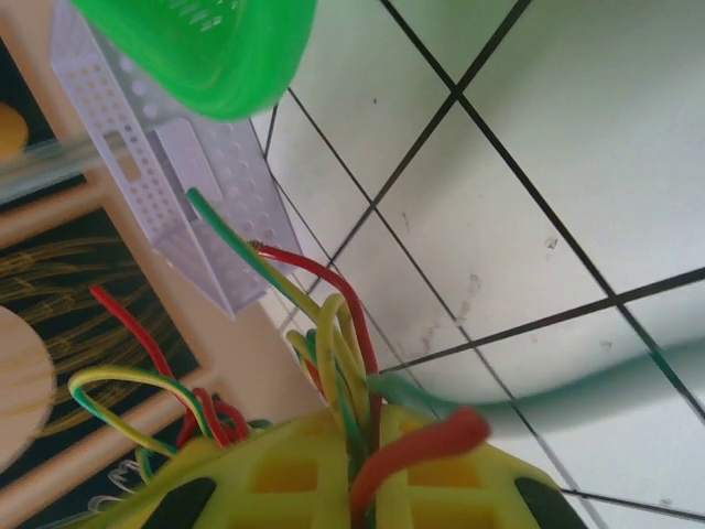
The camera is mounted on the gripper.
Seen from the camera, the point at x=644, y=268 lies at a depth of 0.146 m.
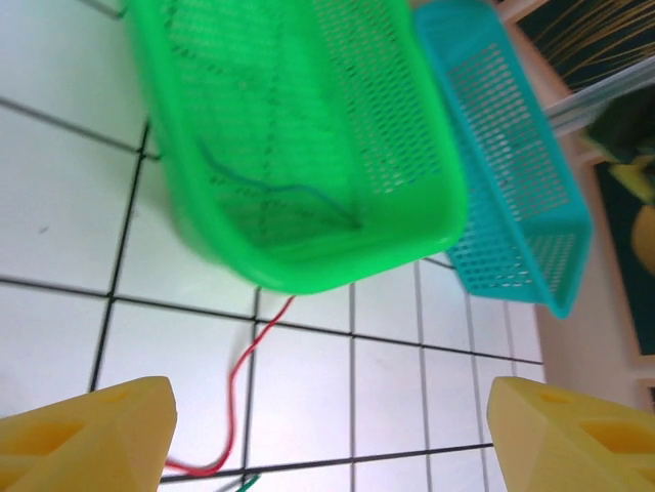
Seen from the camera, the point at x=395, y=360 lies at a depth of 0.389 m.
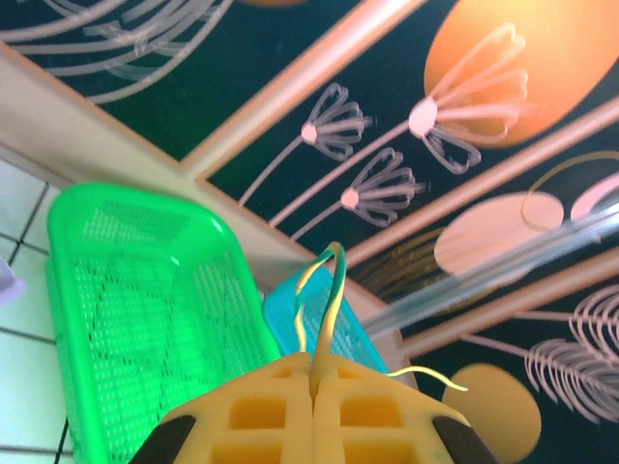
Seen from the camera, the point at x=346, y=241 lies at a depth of 0.716 m.
